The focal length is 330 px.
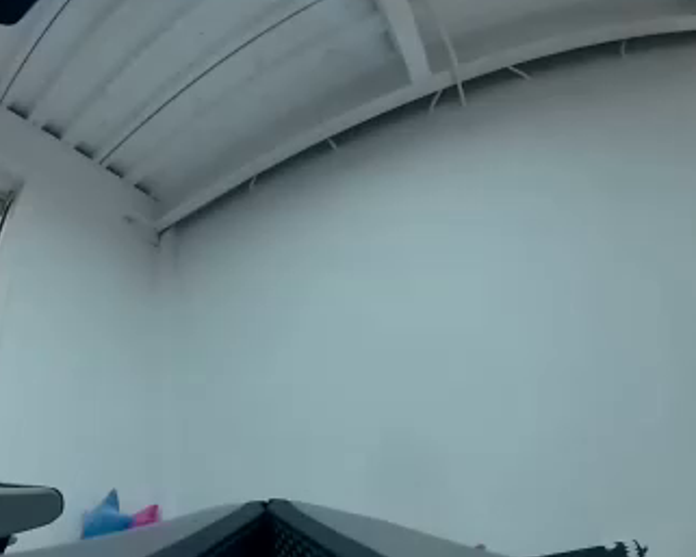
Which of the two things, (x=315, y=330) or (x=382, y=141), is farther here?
(x=382, y=141)

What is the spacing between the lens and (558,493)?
2.901ft

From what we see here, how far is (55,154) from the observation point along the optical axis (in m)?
1.385

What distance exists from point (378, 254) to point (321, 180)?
58.4cm

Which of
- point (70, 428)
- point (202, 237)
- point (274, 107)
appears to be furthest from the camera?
point (202, 237)

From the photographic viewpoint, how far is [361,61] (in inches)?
62.70

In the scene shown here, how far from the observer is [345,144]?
1.829 m

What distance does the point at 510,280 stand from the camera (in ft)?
4.069

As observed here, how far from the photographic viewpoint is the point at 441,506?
3.249 feet

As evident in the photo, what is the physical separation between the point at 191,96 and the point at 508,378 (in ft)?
6.300

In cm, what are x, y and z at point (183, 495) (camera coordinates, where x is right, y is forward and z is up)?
(-84.2, 133.3, -113.5)

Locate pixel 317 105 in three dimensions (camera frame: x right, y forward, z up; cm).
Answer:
(-13.5, 173.2, 94.2)

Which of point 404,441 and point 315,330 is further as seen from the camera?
point 315,330

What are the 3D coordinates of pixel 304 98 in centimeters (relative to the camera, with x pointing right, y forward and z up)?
(-20.0, 171.0, 97.5)

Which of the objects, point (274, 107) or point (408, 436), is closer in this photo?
point (408, 436)

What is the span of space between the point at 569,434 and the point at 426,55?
1.624 metres

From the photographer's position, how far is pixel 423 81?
60.85 inches

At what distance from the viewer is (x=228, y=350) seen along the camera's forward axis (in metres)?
1.581

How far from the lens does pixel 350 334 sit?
4.535 ft

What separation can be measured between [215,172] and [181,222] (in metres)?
0.503

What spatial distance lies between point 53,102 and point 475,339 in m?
2.292

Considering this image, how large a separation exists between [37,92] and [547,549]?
2.927m

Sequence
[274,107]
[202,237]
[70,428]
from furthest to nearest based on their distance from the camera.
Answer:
[202,237], [274,107], [70,428]
